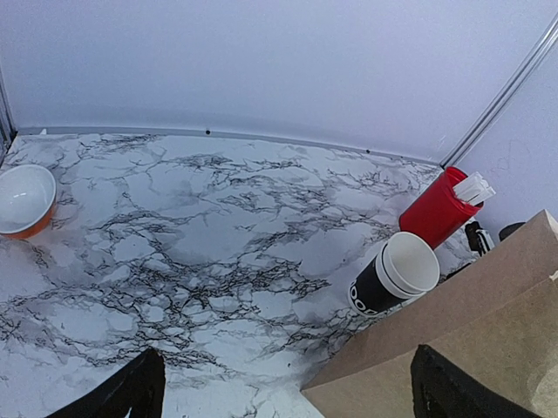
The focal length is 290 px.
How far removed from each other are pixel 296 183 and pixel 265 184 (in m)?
0.063

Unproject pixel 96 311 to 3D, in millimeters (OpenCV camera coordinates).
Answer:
(-228, 117, 295)

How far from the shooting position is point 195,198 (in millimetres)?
449

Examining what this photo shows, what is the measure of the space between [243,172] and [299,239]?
158mm

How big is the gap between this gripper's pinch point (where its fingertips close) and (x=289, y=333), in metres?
0.293

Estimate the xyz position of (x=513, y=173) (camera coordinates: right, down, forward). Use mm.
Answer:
(660, -119, 667)

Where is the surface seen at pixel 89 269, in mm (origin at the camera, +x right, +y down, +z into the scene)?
(-253, 71, 321)

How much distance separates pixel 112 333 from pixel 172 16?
1.520ft

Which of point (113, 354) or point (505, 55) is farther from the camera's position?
point (505, 55)

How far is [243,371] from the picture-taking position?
12.47 inches

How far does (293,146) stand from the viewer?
0.617 metres

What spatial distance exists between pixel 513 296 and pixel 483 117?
32.93 inches

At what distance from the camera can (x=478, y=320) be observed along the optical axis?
144mm

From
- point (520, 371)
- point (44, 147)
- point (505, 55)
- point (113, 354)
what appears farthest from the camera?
point (505, 55)

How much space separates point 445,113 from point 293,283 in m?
0.632

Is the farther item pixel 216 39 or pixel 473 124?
pixel 473 124

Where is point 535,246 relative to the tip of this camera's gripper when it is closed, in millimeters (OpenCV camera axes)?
(164, -32, 51)

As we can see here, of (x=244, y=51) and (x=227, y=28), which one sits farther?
(x=244, y=51)

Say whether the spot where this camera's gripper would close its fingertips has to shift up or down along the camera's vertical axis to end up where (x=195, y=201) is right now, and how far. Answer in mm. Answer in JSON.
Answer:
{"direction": "up", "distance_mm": 74}

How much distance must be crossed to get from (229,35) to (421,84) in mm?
450

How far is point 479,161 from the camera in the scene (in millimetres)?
775

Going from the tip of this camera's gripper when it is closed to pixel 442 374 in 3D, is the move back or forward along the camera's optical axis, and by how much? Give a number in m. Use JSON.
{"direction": "back", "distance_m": 0.023}

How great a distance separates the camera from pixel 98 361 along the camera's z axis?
26.0cm

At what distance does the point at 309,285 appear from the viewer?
42.4 cm

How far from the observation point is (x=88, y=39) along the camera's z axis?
34.9cm

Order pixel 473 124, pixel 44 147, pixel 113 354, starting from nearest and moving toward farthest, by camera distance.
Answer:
pixel 113 354 < pixel 44 147 < pixel 473 124

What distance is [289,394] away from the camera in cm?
31.6
